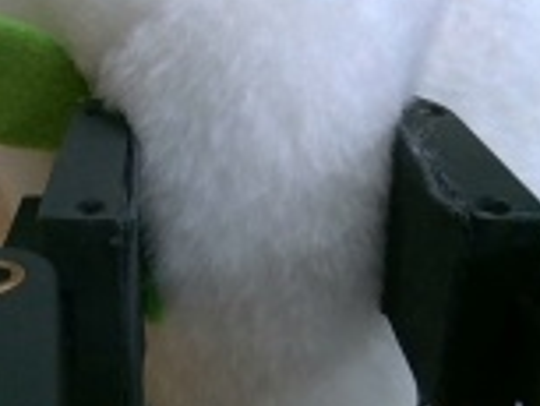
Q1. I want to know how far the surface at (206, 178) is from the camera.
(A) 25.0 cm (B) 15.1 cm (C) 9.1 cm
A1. (C) 9.1 cm

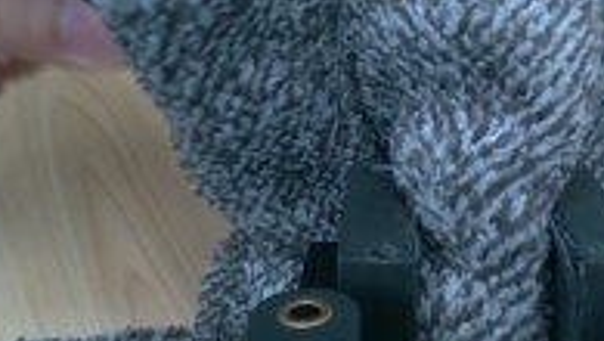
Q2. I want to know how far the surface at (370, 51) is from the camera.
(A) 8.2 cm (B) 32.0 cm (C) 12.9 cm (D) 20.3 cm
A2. (A) 8.2 cm

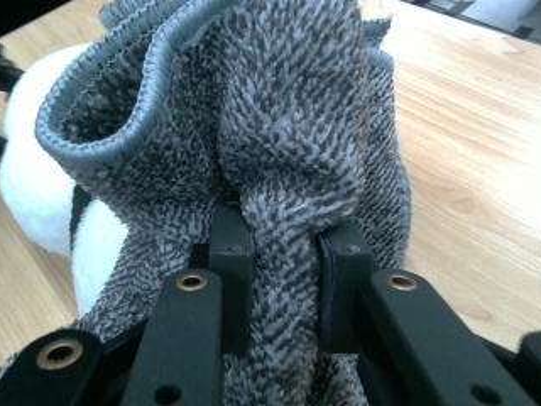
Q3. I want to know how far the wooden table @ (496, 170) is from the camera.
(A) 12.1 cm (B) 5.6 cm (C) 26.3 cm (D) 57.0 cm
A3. (C) 26.3 cm

